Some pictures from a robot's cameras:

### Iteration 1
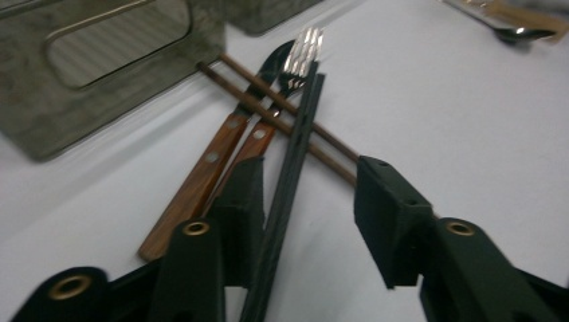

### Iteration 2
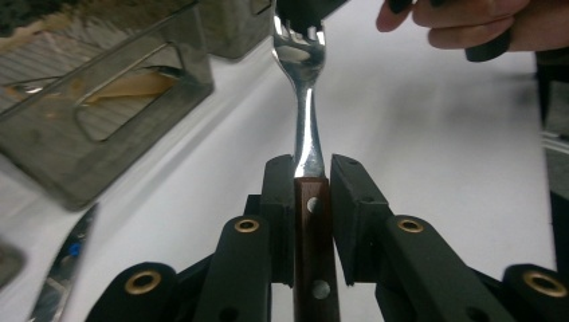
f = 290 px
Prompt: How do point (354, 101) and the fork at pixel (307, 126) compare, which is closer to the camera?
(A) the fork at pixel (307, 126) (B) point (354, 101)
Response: A

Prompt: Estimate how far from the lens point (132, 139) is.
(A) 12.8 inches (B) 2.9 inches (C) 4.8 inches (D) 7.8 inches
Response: D

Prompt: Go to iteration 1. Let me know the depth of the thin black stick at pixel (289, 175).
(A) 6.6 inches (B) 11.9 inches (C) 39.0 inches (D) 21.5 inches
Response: A

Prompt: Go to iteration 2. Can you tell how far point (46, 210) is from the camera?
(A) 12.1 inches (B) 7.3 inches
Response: B

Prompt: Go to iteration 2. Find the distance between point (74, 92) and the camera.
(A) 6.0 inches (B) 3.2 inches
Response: A

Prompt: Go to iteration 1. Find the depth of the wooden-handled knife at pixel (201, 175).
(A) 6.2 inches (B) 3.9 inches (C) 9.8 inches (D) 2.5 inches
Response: A

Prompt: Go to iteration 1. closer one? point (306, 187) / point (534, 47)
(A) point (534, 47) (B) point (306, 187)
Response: B

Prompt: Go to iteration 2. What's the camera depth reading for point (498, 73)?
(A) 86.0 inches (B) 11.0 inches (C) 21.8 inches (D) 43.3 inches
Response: B

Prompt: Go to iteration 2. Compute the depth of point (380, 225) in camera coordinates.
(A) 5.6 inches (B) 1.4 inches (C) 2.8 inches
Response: C

